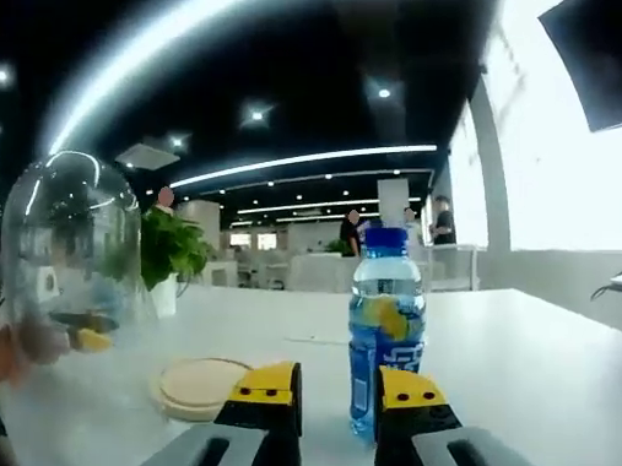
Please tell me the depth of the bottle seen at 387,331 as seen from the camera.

0.19 m

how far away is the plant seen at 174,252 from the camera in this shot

0.61 m

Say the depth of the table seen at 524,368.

0.24 m

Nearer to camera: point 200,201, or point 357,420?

point 357,420

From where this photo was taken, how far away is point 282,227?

5.26 m

